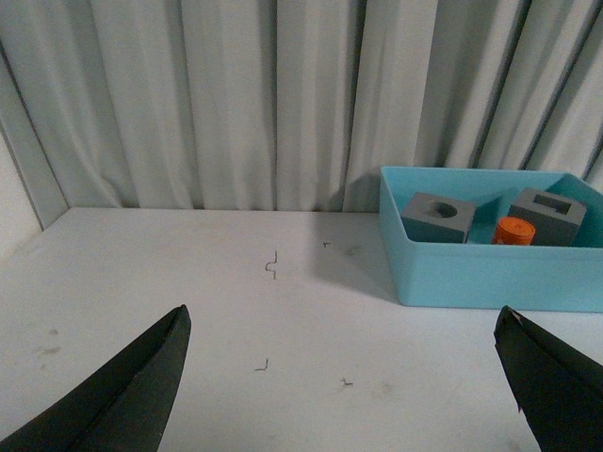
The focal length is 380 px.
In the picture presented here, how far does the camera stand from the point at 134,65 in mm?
538

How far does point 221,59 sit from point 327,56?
5.93 inches

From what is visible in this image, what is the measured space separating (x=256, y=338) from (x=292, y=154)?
1.030ft

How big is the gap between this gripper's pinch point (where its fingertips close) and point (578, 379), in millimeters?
54

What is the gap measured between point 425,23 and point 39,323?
62.8 cm

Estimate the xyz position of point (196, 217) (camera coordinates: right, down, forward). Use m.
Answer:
(-0.186, -0.025, 0.668)

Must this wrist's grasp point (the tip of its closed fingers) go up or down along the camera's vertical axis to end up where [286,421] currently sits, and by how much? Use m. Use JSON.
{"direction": "down", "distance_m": 0.156}

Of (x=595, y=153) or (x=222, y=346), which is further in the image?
(x=595, y=153)

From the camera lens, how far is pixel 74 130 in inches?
23.43

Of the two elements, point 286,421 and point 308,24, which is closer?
point 286,421

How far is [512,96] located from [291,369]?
0.515 meters

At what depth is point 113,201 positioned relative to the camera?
2.255 feet

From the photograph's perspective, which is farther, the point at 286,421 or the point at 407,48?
the point at 407,48

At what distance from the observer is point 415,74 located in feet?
1.780

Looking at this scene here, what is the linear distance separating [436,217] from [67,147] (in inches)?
23.19

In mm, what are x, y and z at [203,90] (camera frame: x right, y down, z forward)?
(-145, -210, 558)

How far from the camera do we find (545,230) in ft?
1.723

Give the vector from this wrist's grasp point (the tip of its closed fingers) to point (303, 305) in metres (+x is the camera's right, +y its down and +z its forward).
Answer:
(-0.006, 0.073, 0.383)

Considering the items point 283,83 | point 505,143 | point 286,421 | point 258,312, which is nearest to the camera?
point 286,421

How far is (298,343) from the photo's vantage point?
1.413 ft

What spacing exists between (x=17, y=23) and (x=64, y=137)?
16.0 cm

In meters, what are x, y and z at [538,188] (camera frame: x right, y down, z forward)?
(0.396, -0.072, 0.623)

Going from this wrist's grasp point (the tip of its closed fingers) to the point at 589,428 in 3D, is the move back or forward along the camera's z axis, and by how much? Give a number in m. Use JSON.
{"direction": "back", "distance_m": 0.030}

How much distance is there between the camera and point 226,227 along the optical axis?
644 mm

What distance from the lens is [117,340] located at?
431 mm

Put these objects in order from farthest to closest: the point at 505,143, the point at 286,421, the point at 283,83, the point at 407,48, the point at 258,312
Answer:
the point at 505,143, the point at 283,83, the point at 407,48, the point at 258,312, the point at 286,421

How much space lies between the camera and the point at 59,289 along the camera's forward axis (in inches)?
19.92
